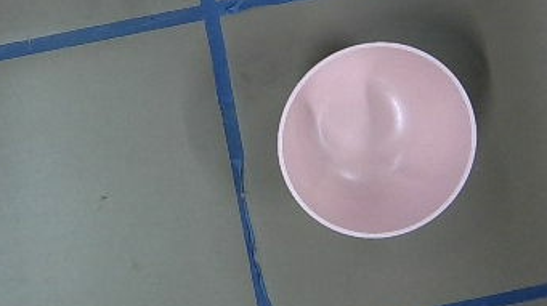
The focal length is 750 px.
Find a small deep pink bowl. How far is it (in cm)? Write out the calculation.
Location: (376, 138)
Endpoints: (377, 42), (377, 237)
Apparent size = 237 − 42 = 195 px
True size ≈ 11.9 cm
Depth = focal length × true size ÷ apparent size = 750 × 11.9 ÷ 195 = 45.8 cm
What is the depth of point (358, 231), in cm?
44.8
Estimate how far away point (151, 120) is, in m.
0.49
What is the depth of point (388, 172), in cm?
48.8
